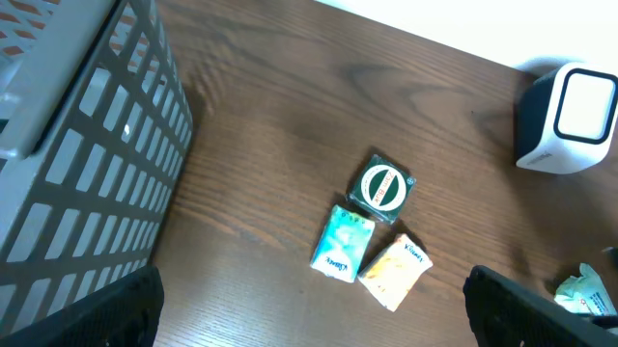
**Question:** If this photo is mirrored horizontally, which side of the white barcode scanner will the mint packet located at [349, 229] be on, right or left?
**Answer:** right

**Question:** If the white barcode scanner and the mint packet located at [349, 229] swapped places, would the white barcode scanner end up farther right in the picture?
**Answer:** no

